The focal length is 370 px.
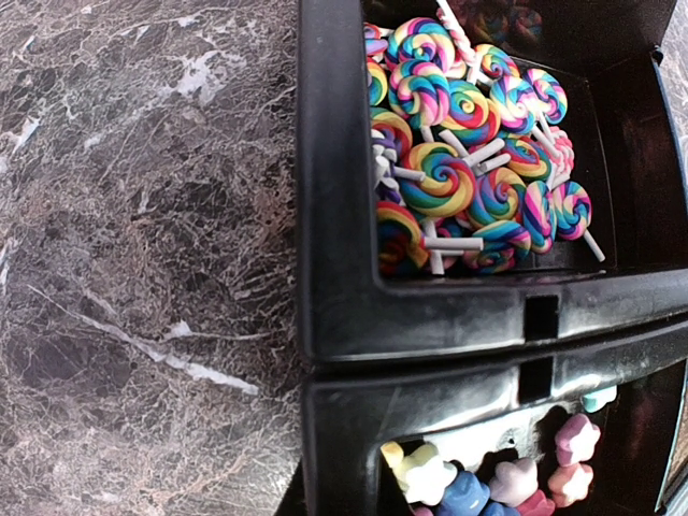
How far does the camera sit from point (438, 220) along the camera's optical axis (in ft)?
0.369

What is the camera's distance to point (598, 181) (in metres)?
0.146

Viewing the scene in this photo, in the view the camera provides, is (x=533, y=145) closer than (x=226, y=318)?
Yes

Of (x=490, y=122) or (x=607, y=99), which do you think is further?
(x=607, y=99)

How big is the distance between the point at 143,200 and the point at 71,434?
0.380 feet

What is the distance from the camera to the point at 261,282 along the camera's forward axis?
15.1 centimetres

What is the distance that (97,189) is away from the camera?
0.136 meters

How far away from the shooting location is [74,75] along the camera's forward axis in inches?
5.19

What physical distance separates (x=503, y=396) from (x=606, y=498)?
0.168 meters

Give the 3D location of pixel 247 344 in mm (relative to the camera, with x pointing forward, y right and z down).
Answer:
(149, -36, 35)

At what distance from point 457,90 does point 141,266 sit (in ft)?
0.463

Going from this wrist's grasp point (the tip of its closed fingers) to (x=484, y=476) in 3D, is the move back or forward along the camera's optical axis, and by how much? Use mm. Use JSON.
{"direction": "forward", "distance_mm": 35}

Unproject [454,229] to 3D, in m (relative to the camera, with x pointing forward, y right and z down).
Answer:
(0.116, 0.039, -0.010)

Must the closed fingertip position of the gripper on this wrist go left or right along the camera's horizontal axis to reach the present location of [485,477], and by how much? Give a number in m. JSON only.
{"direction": "right", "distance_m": 0.060}

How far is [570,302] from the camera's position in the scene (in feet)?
0.165

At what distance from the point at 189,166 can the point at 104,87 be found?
61mm

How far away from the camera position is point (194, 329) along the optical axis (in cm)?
14.4

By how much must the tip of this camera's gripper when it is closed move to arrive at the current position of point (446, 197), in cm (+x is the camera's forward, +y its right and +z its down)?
(1.6, 3.2, -7.3)

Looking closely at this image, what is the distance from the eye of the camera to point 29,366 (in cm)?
12.6

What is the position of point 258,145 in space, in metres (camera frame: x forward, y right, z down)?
(0.151, -0.033, -0.049)

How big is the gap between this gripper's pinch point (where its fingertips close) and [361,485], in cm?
4.4

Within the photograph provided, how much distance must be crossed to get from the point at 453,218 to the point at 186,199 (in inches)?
4.14

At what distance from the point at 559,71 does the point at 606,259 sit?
97 mm

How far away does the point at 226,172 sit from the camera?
14.8cm
